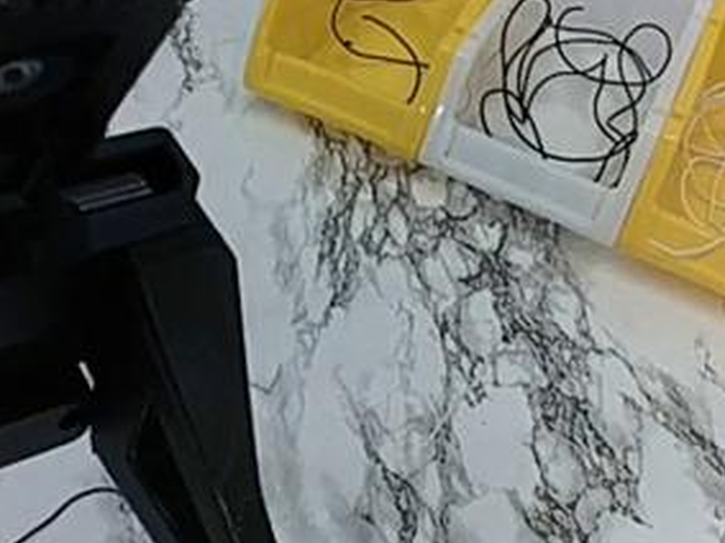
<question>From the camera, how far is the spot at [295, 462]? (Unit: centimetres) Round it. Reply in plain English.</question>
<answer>The camera is 43 cm from the spot at [295, 462].</answer>
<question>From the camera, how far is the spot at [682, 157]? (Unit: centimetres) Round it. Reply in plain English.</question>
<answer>The camera is 52 cm from the spot at [682, 157].</answer>
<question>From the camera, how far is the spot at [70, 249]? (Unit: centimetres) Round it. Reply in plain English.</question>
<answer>The camera is 14 cm from the spot at [70, 249].</answer>
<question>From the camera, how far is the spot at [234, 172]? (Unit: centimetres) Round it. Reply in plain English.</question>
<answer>The camera is 52 cm from the spot at [234, 172].</answer>
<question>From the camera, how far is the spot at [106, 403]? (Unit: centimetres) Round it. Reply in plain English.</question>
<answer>The camera is 17 cm from the spot at [106, 403].</answer>
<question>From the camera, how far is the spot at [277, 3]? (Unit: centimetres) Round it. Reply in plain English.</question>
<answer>The camera is 51 cm from the spot at [277, 3].</answer>
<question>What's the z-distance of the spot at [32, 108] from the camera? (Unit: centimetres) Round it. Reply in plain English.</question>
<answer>Somewhere near 10 cm.</answer>
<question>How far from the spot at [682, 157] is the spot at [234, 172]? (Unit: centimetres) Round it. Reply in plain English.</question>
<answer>28 cm or so.</answer>
